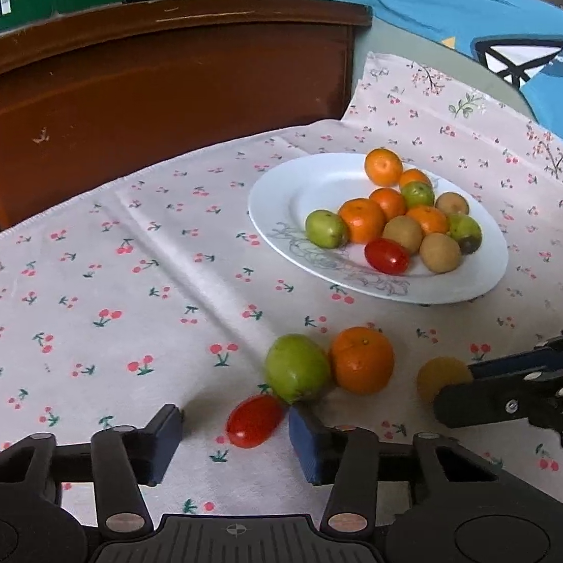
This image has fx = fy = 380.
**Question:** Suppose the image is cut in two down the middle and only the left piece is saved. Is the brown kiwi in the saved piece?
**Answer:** No

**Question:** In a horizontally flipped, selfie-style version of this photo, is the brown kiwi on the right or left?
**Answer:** Left

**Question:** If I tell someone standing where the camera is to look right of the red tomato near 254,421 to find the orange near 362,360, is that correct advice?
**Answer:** Yes

